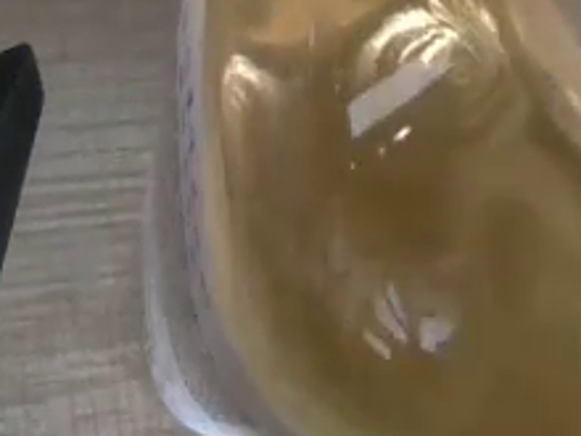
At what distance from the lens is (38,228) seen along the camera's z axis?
0.19 metres

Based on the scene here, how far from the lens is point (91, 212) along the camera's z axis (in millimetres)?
189

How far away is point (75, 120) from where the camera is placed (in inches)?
7.59

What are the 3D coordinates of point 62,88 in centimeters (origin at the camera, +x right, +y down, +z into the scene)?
(-5.2, -3.0, 19.4)

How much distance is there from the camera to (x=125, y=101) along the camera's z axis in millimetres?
196

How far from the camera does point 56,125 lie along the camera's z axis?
0.19m

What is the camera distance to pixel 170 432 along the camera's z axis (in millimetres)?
183

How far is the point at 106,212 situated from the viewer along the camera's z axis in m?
0.19

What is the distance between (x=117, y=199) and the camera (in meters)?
0.19

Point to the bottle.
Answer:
[521, 249]
